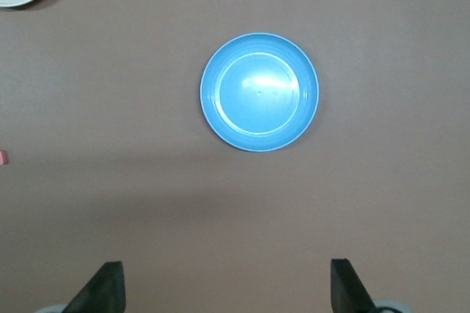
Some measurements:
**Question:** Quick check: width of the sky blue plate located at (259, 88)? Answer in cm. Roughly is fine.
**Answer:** It's about 20 centimeters across.

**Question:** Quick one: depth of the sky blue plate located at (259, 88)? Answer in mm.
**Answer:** Close to 599 millimeters.

